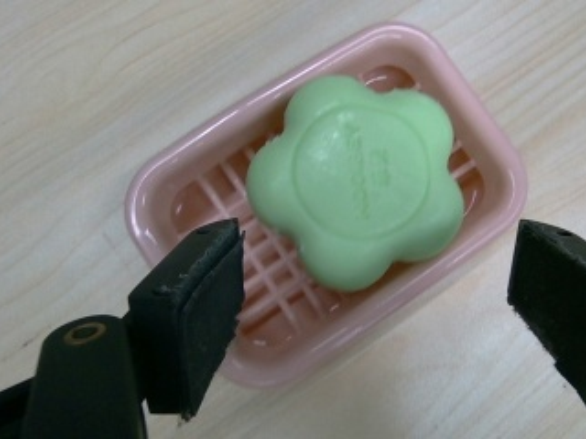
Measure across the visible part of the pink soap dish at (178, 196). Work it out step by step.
True size ≈ 8.5 cm
Opposite edges: (257, 94), (398, 306)
Size in pixels = √((398 − 257)² + (306 − 94)²) = 255 px
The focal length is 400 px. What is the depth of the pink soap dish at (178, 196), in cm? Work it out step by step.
Distance = focal length × true size / size in pixels = 400 × 8.5 / 255 = 13.3 cm
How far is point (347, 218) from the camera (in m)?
0.110
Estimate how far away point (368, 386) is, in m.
0.154
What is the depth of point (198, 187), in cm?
14.4
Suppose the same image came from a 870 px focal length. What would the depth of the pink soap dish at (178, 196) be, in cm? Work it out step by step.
Distance = focal length × true size / size in pixels = 870 × 8.5 / 255 = 29.0 cm
